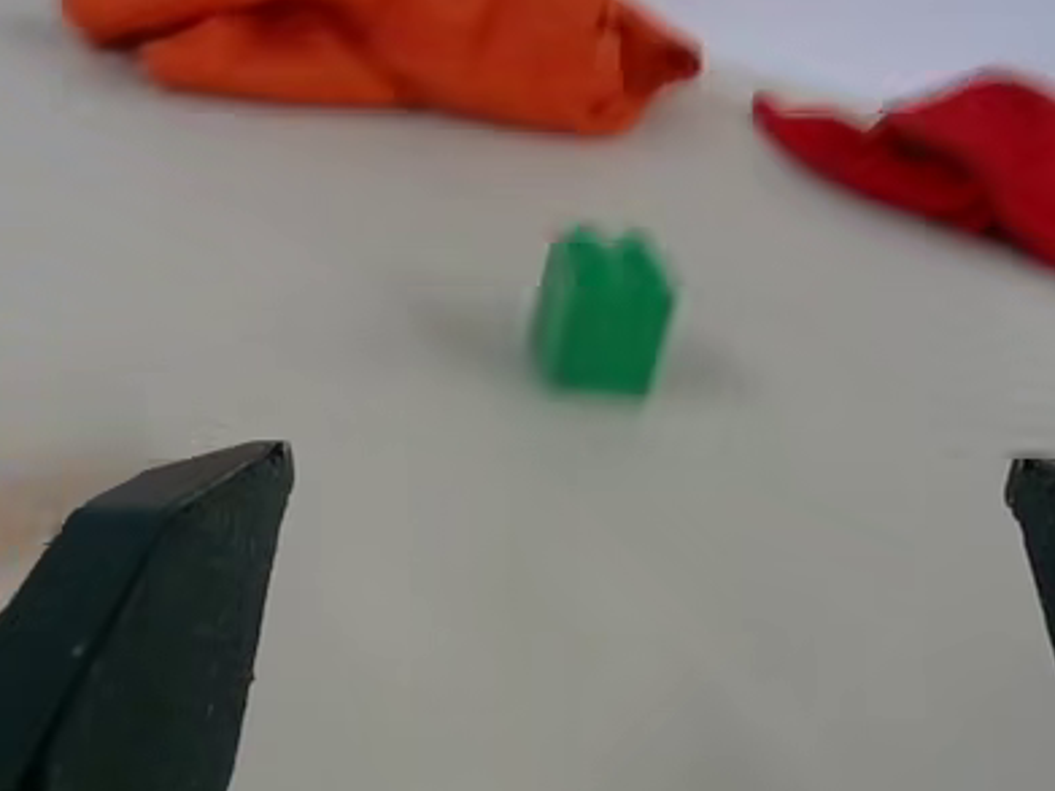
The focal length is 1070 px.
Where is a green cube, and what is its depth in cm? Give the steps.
Location: (608, 295)
Opposite edges: (595, 389), (610, 241)
Size in the image = √((610 − 595)² + (389 − 241)²) = 149 px
Physical size ≈ 4.3 cm
Distance from the camera = focal length × physical size ÷ size in the image = 1070 × 4.3 ÷ 149 = 30.9 cm
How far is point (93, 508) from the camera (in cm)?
7.7
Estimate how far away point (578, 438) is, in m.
0.298
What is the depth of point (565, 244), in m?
0.308
